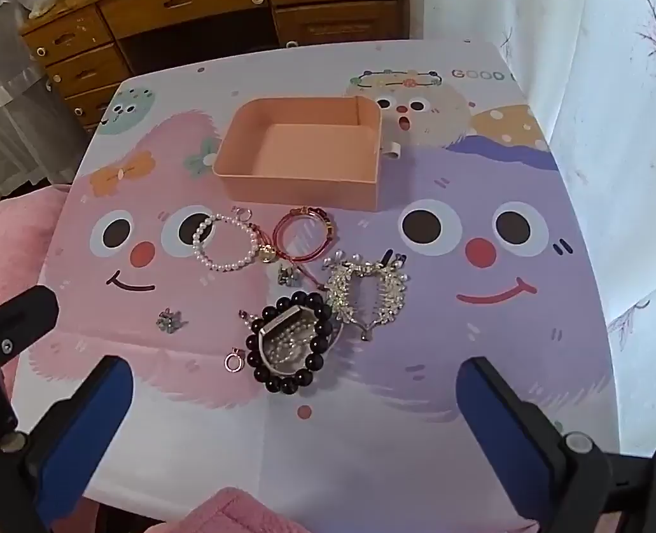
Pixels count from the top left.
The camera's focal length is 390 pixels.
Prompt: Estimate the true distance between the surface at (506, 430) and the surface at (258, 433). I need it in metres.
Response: roughly 0.276m

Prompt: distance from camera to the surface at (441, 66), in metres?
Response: roughly 0.511m

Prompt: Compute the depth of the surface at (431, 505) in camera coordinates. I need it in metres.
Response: roughly 0.276m

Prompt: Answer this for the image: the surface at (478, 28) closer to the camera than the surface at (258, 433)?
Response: nope

